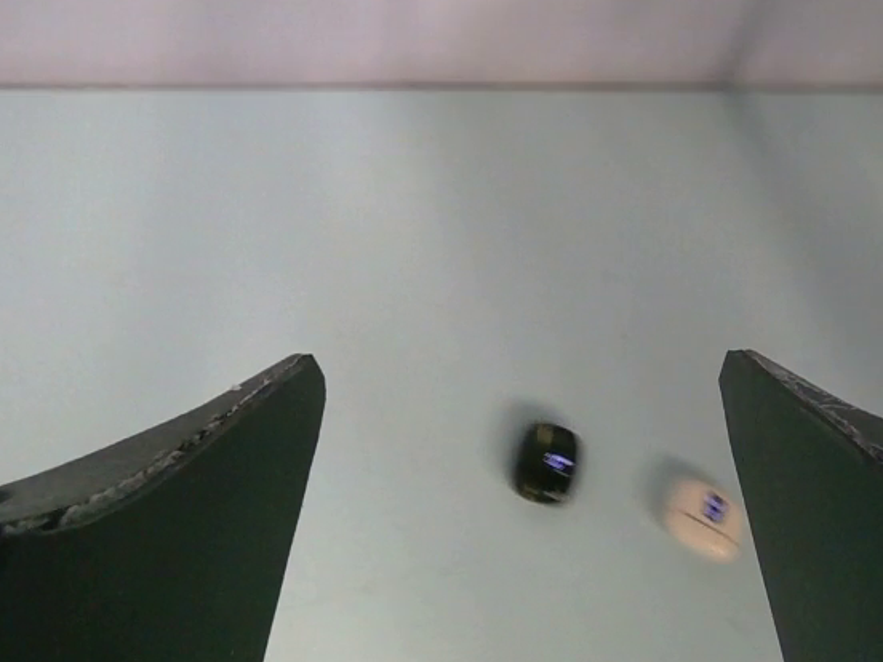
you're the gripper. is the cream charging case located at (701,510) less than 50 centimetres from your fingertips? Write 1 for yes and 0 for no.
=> 1
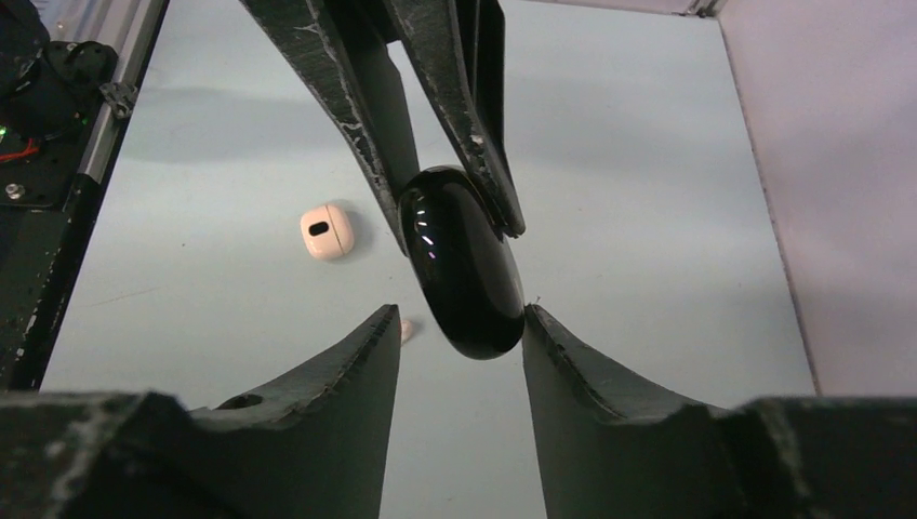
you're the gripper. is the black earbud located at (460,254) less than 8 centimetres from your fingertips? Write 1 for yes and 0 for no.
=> 1
